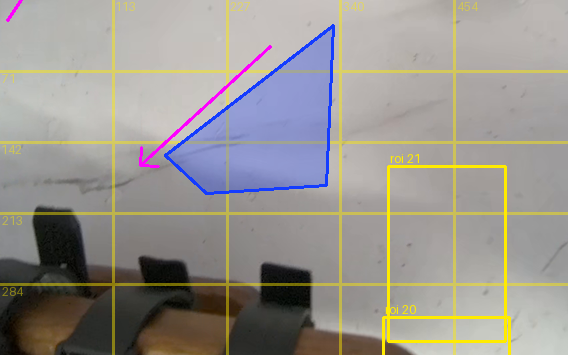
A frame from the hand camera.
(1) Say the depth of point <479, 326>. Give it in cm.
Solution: 20.8 cm
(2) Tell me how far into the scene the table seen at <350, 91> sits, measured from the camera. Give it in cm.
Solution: 22.8 cm
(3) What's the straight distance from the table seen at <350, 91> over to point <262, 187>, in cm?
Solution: 6.5 cm
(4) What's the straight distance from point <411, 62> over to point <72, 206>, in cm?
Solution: 19.5 cm
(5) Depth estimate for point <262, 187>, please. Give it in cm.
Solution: 23.1 cm
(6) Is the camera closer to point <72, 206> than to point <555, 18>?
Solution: nope
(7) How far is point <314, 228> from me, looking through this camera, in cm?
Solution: 22.4 cm
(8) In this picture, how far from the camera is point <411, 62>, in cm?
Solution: 22.5 cm
